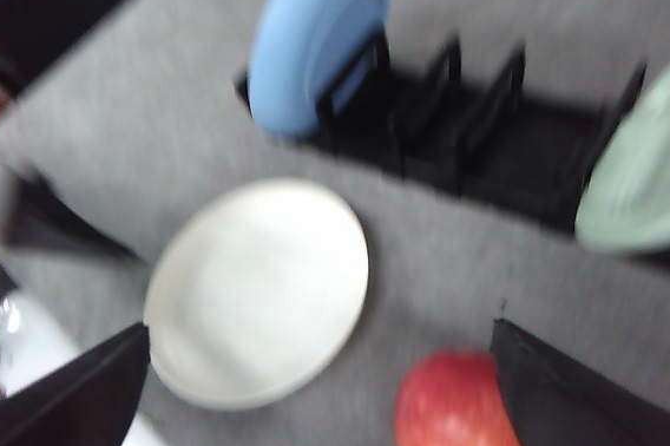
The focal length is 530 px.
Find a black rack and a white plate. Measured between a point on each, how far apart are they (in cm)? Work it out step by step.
Black rack: at (504, 146), depth ≈ 44.9 cm
White plate: at (257, 288), depth ≈ 46.0 cm
Difference in the image plane ≈ 24.1 cm
Depth difference = 46.0 - 44.9 = 1.1 cm
Distance = sqrt(difference in the image plane^2 + depth difference^2) = sqrt(24.1^2 + 1.1^2) = 24.1 cm
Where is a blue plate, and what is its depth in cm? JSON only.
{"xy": [328, 0], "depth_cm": 40.1}
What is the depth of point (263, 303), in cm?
44.9
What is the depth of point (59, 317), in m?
0.53
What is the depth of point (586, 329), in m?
0.35
